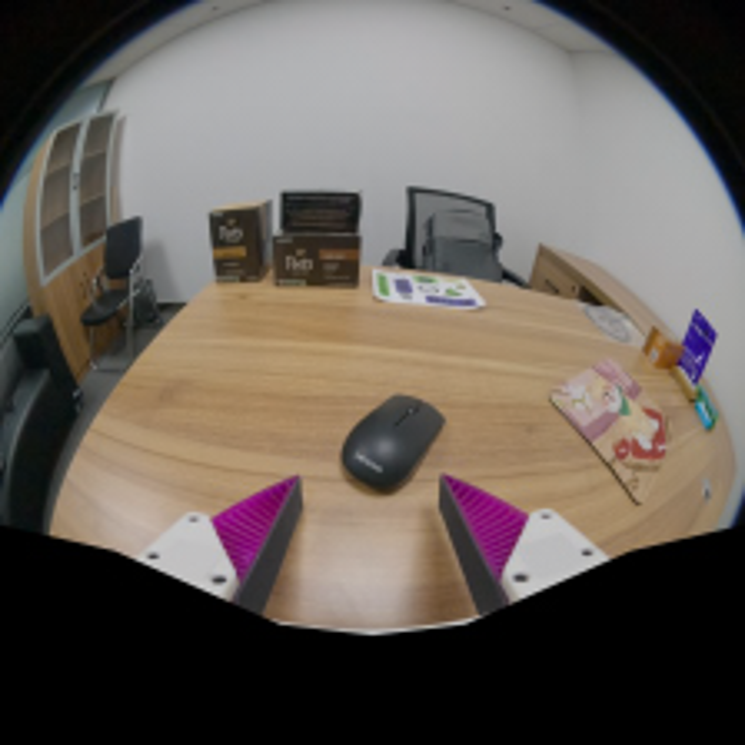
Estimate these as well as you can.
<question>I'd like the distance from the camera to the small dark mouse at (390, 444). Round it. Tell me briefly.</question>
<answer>About 22 centimetres.</answer>
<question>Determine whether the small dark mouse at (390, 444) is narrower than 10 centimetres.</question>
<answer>Yes.</answer>
